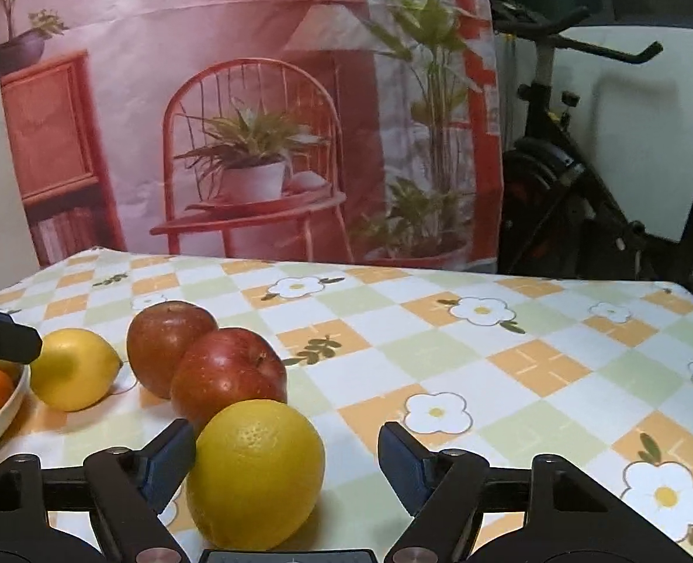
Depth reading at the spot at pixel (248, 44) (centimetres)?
84.4 centimetres
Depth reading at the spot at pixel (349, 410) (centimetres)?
24.4 centimetres
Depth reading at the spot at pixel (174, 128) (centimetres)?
84.2 centimetres
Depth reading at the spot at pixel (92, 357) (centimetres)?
23.9 centimetres
